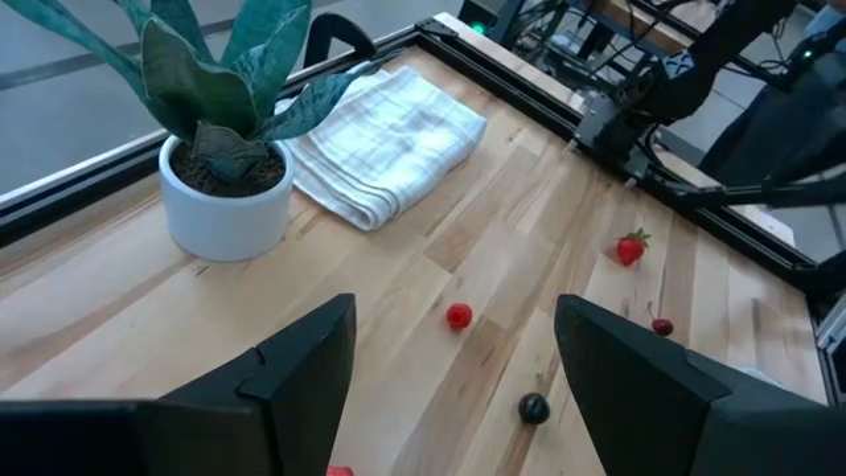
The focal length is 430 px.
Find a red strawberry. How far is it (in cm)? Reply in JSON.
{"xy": [632, 245], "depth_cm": 53.4}
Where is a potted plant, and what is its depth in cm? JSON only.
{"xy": [206, 97], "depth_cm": 22.8}
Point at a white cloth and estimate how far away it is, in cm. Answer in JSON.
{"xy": [401, 132], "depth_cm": 51.3}
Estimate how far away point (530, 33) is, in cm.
249.8
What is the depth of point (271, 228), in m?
0.360
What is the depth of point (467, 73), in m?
0.715
